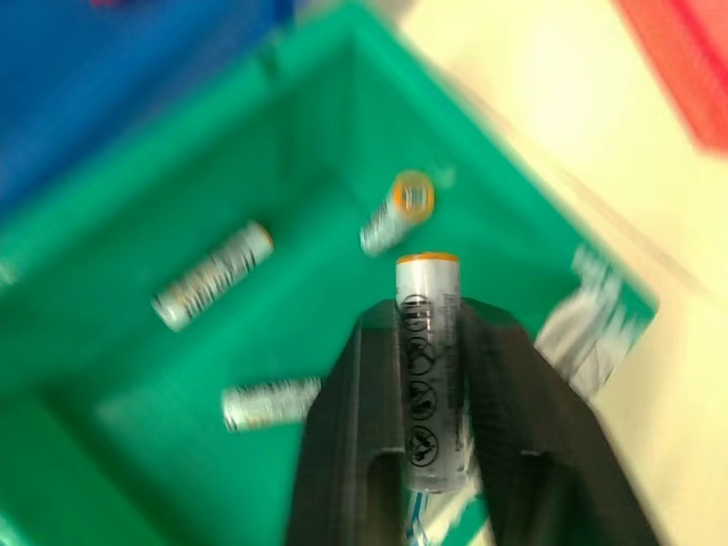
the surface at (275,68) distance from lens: 5.0 inches
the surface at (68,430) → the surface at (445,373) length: 6.0 inches
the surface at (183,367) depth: 7.3 inches
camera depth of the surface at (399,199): 6.4 inches
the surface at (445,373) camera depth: 3.4 inches
